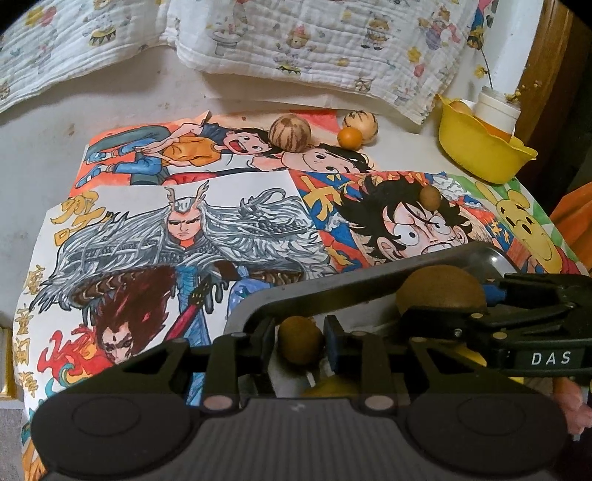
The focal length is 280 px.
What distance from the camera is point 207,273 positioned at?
18.2 cm

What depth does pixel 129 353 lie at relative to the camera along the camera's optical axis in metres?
0.13

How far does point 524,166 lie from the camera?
451mm

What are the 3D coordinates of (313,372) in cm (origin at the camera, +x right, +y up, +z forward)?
(0.9, -6.9, 15.3)

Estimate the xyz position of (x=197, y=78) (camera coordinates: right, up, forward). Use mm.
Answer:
(-135, 237, 292)

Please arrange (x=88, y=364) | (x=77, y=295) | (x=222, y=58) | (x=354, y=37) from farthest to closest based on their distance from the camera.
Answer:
(x=354, y=37) → (x=222, y=58) → (x=77, y=295) → (x=88, y=364)

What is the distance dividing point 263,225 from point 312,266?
0.183ft

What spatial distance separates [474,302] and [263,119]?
0.36 meters

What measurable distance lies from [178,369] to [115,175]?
25.3 centimetres

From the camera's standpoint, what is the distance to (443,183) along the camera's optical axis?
0.36 m

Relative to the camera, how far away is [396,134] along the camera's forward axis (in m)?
0.45

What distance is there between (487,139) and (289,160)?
31.6 centimetres

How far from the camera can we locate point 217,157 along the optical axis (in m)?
0.29

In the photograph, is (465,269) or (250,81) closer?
(465,269)

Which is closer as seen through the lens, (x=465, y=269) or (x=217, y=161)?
(x=465, y=269)

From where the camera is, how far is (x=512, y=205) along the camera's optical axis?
0.38 meters

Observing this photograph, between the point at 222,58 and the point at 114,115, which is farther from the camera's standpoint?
the point at 114,115

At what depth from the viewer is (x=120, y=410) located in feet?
0.15

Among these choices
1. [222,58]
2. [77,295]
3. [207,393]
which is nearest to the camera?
[207,393]

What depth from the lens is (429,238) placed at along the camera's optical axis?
10.25 inches

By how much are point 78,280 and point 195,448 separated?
0.17 metres

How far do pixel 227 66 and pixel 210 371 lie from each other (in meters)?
0.30

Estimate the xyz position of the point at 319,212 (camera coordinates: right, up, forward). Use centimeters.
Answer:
(1.9, 4.0, 25.0)
